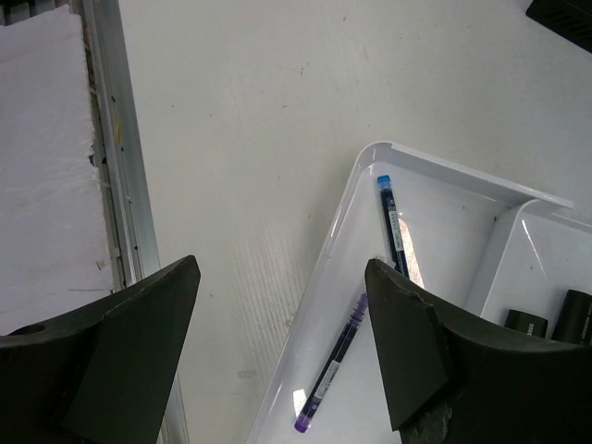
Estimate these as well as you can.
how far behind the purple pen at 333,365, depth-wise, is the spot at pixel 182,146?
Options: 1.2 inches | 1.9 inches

1.9 inches

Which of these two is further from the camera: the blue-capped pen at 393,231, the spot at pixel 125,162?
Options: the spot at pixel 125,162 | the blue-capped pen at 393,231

the spot at pixel 125,162

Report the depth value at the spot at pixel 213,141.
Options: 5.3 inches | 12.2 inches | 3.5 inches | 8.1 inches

12.2 inches

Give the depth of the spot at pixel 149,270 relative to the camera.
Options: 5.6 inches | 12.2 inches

12.2 inches

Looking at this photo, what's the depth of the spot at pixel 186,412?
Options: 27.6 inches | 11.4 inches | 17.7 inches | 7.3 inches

11.4 inches

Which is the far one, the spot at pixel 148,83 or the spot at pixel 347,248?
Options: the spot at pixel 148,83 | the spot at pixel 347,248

the spot at pixel 148,83

